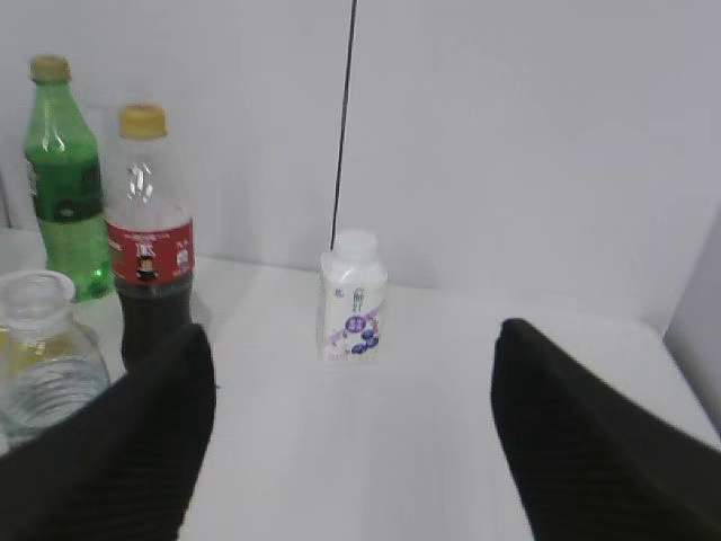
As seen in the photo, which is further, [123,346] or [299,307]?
[299,307]

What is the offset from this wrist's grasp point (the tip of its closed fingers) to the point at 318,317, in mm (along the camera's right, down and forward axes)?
(-40, 36, 383)

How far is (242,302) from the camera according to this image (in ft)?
1.836

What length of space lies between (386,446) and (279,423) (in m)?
0.083

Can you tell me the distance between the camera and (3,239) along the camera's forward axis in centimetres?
63.8

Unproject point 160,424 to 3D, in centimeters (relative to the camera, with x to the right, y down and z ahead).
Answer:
(-3.4, 2.9, 9.2)

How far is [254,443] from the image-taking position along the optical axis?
0.406m

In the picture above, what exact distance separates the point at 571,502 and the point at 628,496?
1.9 cm

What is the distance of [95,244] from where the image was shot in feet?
1.718

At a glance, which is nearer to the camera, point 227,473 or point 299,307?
point 227,473

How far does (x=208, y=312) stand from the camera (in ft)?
1.777

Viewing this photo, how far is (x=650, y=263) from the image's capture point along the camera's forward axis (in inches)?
23.23

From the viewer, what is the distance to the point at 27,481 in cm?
6.7

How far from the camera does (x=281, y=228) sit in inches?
24.30

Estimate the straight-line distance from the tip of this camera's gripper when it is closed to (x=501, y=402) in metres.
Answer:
0.031

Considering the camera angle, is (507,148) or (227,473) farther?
(507,148)

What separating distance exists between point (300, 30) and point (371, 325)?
0.915 feet

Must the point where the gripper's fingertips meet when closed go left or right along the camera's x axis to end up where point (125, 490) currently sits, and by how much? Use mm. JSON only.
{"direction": "left", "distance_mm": 33}

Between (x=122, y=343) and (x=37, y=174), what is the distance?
0.551 feet

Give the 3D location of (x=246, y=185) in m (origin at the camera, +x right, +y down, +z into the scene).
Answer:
(-0.126, -0.070, 0.597)

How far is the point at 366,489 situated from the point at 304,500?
4.3 centimetres

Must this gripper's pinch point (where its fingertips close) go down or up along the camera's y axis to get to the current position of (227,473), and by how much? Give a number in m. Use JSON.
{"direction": "down", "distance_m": 0.129}

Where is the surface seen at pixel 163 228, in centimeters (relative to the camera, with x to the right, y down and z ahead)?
(-14.8, -1.6, 41.1)

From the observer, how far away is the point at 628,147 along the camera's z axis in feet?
1.759

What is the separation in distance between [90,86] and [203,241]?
0.195 m
